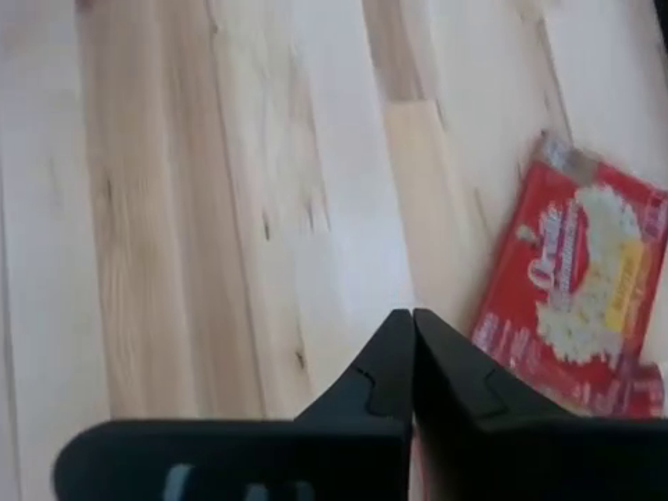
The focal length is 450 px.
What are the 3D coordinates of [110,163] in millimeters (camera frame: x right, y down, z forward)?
(-124, -49, 261)

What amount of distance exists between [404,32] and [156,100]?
16.4 centimetres

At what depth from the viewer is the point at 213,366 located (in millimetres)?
249

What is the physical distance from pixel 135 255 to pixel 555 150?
0.269 m

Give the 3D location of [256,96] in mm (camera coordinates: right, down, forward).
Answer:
(-46, -93, 278)

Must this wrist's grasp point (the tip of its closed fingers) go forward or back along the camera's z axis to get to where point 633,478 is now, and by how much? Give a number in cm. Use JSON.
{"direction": "back", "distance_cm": 7.5}

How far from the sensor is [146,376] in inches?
9.61

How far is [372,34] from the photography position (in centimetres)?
29.5

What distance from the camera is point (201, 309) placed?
25.3cm

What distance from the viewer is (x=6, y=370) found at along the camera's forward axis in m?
0.237

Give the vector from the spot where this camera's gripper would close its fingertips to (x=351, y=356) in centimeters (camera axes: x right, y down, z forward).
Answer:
(-0.8, 4.2, 15.0)

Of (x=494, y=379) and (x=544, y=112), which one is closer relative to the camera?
(x=494, y=379)

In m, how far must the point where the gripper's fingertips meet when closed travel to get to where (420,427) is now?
0.027

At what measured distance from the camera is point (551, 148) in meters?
0.292

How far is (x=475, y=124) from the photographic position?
0.293m

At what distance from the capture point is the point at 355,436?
0.034 m

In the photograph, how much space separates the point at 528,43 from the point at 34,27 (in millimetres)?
313

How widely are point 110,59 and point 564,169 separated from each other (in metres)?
0.288

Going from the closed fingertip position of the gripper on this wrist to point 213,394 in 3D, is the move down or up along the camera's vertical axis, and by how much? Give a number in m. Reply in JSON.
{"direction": "down", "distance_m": 0.058}

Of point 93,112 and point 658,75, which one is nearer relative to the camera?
point 93,112

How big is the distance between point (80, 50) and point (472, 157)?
9.59 inches

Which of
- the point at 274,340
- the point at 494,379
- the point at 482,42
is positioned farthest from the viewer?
the point at 482,42

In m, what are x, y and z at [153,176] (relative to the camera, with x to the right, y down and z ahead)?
(-0.101, -0.042, 0.262)

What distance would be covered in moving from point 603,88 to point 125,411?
1.220ft

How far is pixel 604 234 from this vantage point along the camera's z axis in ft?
0.920

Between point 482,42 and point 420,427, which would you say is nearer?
point 420,427

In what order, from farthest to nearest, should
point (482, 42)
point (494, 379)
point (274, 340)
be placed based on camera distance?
1. point (482, 42)
2. point (274, 340)
3. point (494, 379)
